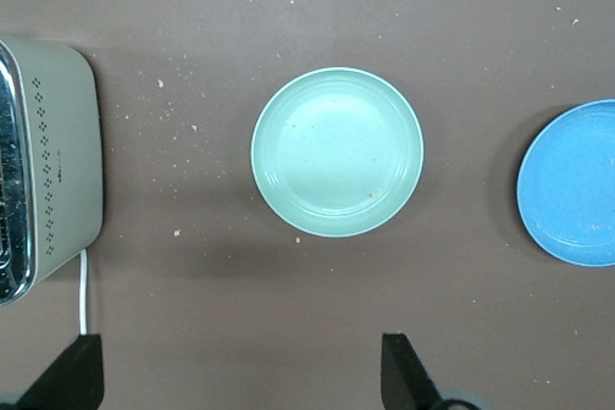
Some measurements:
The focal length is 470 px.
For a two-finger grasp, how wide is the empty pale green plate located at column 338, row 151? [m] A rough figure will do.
0.20 m
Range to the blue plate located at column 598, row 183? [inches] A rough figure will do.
22 in
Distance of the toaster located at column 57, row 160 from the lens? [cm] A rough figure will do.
45 cm
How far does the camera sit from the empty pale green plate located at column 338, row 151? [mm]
564 mm
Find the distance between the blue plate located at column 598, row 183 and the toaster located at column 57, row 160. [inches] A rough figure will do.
24 in
